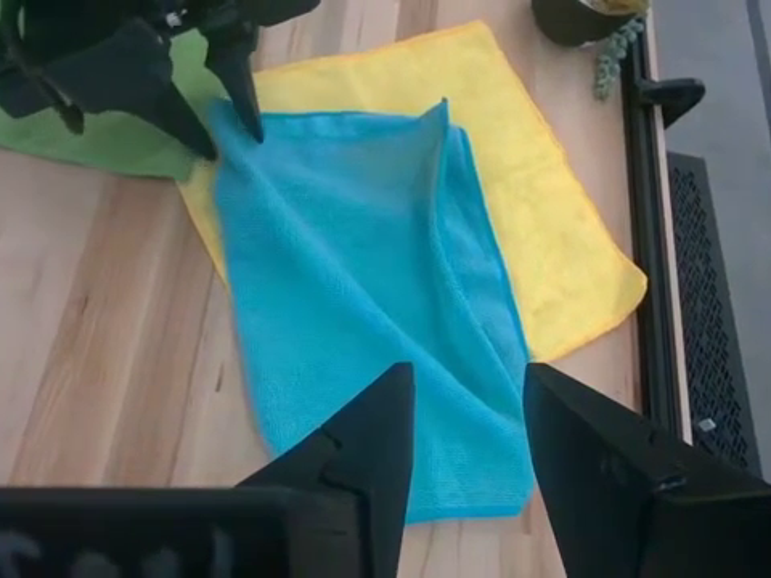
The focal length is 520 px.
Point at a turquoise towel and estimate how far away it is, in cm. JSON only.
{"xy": [370, 283], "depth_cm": 35.8}
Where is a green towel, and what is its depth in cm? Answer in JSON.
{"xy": [122, 146], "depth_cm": 33.8}
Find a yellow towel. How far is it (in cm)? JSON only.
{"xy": [575, 280], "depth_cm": 41.9}
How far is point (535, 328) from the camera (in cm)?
39.5
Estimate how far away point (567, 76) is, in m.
0.487
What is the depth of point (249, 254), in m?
0.342
